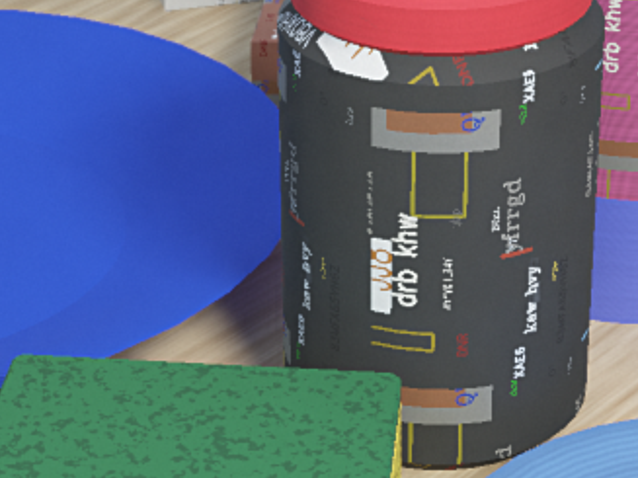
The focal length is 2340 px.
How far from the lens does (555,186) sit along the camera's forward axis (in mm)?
581

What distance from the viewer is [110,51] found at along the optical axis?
0.799m

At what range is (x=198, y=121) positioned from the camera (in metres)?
0.760

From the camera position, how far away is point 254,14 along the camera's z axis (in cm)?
87.6

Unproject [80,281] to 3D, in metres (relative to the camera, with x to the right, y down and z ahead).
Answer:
(-0.071, 0.013, 0.695)

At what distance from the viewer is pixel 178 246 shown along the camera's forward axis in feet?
2.299

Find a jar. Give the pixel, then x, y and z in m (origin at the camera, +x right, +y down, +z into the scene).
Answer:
[443, 162], at (0.030, -0.018, 0.566)

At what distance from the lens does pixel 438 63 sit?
558 millimetres

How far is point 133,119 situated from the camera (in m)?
0.773

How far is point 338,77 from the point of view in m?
0.565
